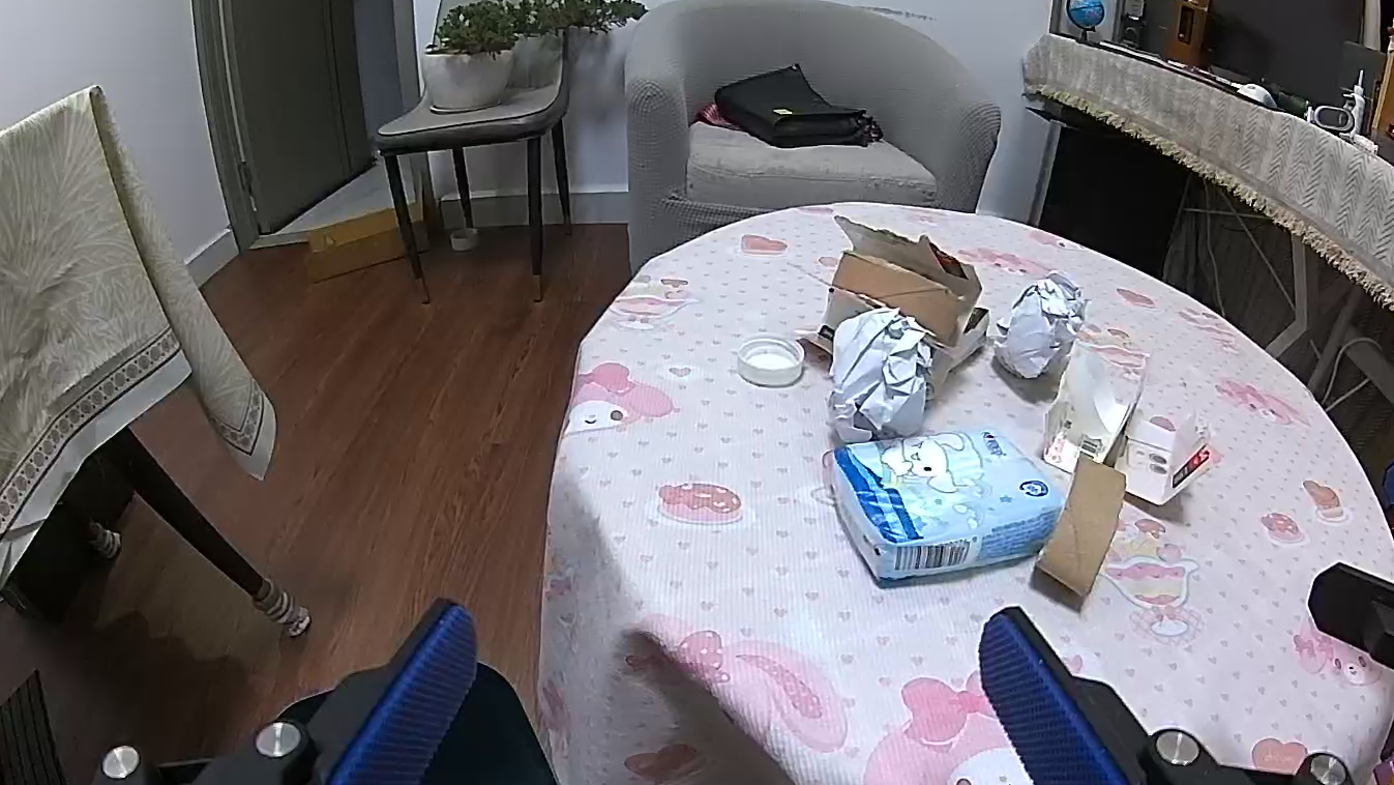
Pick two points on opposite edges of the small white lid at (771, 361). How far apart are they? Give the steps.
Physical size: about 3.2 cm
Opposite edges: (737, 361), (804, 361)
Size in pixels = 804 - 737 = 67 px
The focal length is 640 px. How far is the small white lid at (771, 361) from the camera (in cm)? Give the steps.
Distance = focal length * physical size / size in pixels = 640 * 3.2 / 67 = 30.6 cm
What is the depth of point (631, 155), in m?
1.062
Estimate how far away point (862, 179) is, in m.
1.094
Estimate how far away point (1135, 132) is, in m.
1.048
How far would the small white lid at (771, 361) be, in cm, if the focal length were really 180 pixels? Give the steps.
Distance = focal length * physical size / size in pixels = 180 * 3.2 / 67 = 8.6 cm
